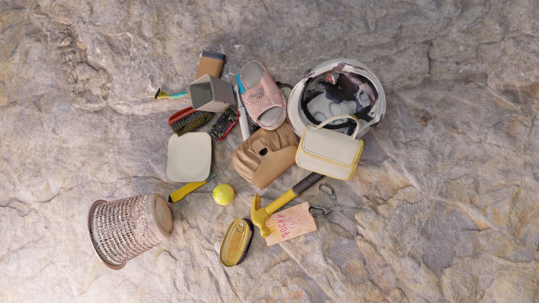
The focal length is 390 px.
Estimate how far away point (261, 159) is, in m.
1.077
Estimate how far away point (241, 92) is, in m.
1.217
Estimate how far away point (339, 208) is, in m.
1.070
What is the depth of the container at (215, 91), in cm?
120.4
